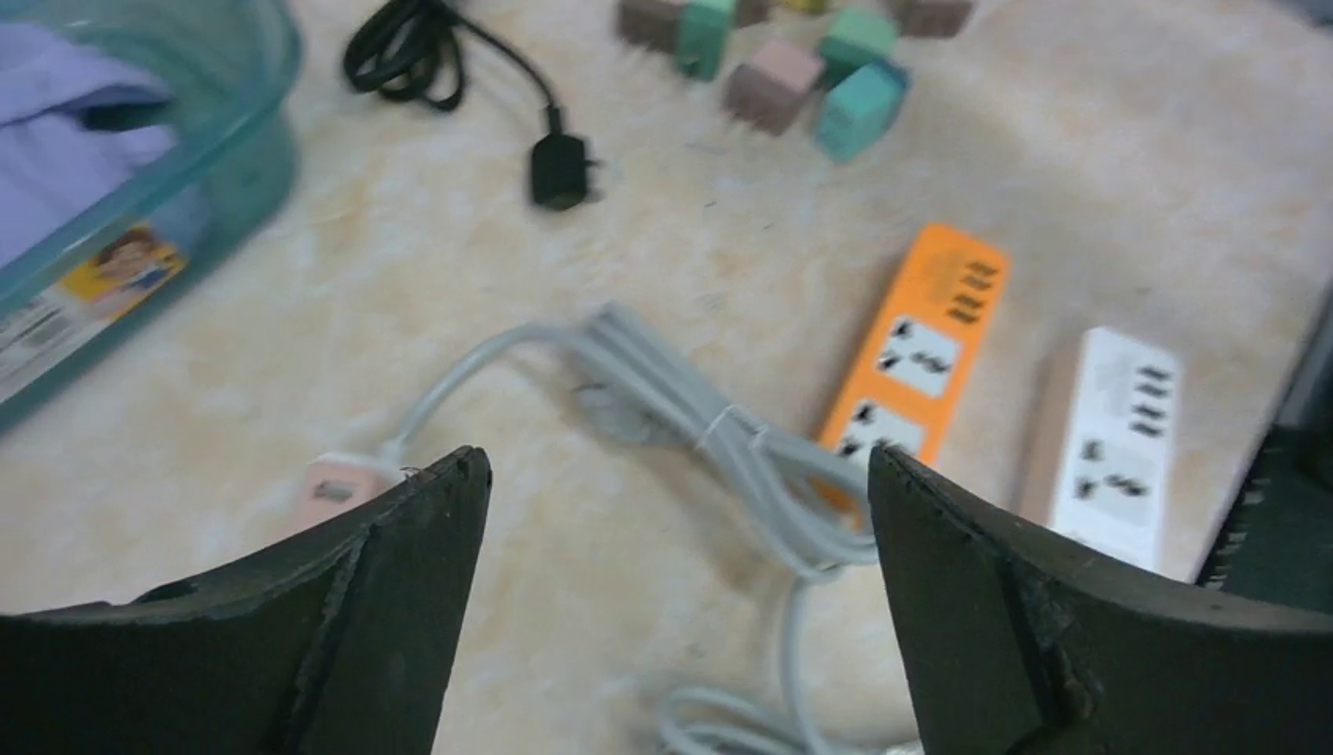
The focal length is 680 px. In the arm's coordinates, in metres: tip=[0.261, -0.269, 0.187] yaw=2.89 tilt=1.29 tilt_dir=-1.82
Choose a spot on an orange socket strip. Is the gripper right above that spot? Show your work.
Orange socket strip: pixel (899, 392)
Where the gripper would land: (669, 577)
Gap right in the image: about 0.105 m
Gap up in the image: about 0.079 m
Image right, in the arm's axes = (cos(yaw), sin(yaw)) = (cos(2.89), sin(2.89)) = (-0.969, 0.249)
Image up, in the arm's axes = (-sin(yaw), cos(yaw)) = (-0.249, -0.969)
Move = gap right * image right + gap up * image up = 0.105 * (-0.969, 0.249) + 0.079 * (-0.249, -0.969) = (-0.121, -0.050) m
Target = tip + move = (0.261, -0.269) + (-0.121, -0.050) = (0.140, -0.319) m
Distance to move = sqrt((-0.121)^2 + (-0.050)^2) = 0.131 m
Lined up (within 0.02 m)? 0.131 >= 0.02, so no
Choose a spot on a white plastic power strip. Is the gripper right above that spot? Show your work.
White plastic power strip: pixel (1104, 439)
Where the gripper would land: (669, 577)
Gap right in the image: about 0.200 m
Gap up in the image: about 0.059 m
Image right, in the arm's axes = (cos(yaw), sin(yaw)) = (cos(2.89), sin(2.89)) = (-0.969, 0.249)
Image up, in the arm's axes = (-sin(yaw), cos(yaw)) = (-0.249, -0.969)
Move = gap right * image right + gap up * image up = 0.200 * (-0.969, 0.249) + 0.059 * (-0.249, -0.969) = (-0.208, -0.007) m
Target = tip + move = (0.261, -0.269) + (-0.208, -0.007) = (0.053, -0.276) m
Distance to move = sqrt((-0.208)^2 + (-0.007)^2) = 0.208 m
Lined up (within 0.02 m)? 0.208 >= 0.02, so no
